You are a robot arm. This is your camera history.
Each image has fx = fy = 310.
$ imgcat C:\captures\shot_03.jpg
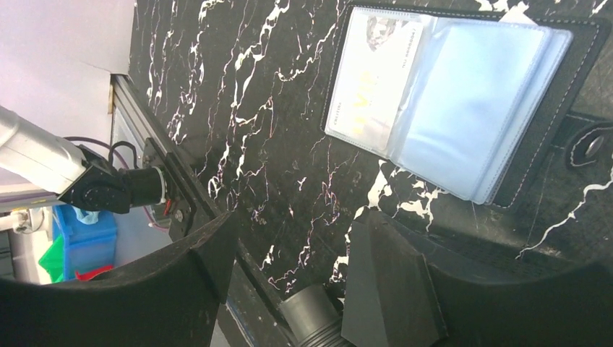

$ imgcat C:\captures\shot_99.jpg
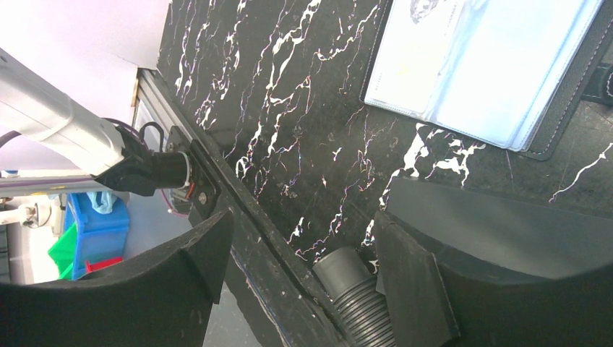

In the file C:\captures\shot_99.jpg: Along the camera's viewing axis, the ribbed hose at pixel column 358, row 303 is 26.5 cm out.
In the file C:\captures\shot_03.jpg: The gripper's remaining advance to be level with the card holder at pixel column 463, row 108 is 6.4 cm.
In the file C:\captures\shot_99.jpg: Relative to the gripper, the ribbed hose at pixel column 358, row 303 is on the right.
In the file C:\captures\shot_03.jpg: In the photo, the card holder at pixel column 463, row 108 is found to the right of the gripper.
